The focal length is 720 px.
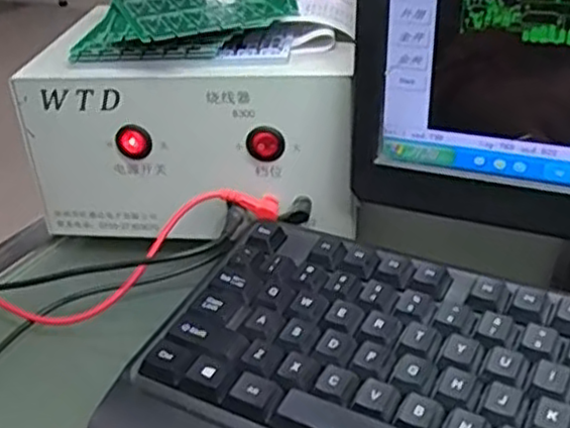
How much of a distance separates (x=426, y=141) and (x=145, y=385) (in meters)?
0.183

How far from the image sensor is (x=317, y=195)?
431mm

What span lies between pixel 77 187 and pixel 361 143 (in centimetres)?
18.5

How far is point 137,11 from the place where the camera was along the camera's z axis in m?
0.430

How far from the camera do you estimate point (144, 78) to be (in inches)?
15.98

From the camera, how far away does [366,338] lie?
0.334 metres

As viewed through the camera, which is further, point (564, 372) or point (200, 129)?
point (200, 129)

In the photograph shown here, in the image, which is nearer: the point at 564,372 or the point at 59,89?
the point at 564,372

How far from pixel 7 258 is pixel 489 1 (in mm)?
333

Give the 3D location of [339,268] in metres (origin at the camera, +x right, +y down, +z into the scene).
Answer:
(0.028, 0.028, 0.374)

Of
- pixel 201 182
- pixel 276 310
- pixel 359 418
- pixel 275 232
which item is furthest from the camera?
pixel 201 182

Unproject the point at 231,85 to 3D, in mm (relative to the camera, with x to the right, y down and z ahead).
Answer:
(-30, -71, 397)

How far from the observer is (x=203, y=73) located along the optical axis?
1.298 ft

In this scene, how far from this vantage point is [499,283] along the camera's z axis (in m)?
0.353

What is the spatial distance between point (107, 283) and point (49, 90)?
0.117 meters

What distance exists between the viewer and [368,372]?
1.041ft

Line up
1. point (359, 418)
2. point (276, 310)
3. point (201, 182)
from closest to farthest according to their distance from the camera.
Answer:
1. point (359, 418)
2. point (276, 310)
3. point (201, 182)

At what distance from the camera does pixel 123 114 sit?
41.9 centimetres

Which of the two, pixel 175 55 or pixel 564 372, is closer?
pixel 564 372

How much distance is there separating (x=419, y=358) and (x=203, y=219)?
189 millimetres

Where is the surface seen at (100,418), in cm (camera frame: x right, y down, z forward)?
(-8.6, 9.5, 33.2)

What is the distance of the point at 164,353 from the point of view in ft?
1.103

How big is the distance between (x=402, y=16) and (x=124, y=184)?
19.8 centimetres
